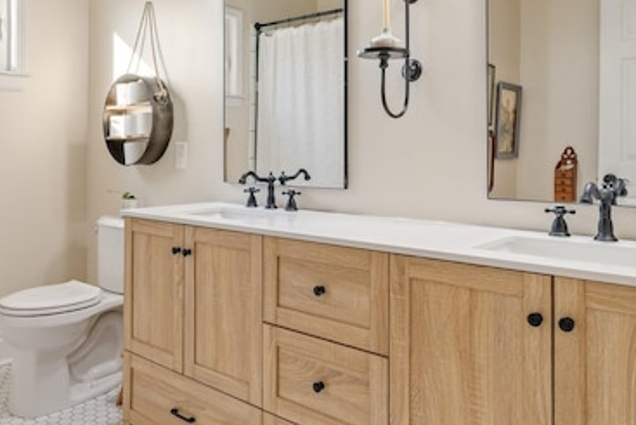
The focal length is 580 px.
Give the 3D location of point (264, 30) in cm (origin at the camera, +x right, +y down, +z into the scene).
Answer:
(-23, -79, 241)

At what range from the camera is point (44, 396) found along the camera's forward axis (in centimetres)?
251

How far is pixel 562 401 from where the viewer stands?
1.27 meters

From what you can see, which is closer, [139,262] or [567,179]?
[567,179]

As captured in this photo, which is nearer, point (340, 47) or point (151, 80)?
point (340, 47)

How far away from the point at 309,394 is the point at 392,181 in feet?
2.61

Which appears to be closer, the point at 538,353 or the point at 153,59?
the point at 538,353

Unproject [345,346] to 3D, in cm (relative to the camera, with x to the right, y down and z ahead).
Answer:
(7, 35, 159)

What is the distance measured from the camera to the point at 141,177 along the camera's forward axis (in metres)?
3.03

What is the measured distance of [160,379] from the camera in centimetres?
213

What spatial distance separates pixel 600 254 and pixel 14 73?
116 inches

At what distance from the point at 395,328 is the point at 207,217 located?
87 centimetres

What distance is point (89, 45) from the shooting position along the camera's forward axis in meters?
3.34

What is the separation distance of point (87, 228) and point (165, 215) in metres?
1.62

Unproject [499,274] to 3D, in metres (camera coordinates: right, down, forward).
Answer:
(0.39, 0.13, 1.32)

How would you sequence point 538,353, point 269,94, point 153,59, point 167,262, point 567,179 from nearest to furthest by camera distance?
point 538,353, point 567,179, point 167,262, point 269,94, point 153,59

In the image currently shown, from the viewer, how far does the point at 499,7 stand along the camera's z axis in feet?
5.94

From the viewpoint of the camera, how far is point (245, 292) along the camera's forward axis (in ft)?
5.97

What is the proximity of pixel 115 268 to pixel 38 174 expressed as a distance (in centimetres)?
80

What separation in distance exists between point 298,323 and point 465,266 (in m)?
0.54

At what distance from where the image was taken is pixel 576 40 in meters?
1.69

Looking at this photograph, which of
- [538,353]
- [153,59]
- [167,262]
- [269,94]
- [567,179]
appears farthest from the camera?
[153,59]

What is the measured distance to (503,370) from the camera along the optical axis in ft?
4.39
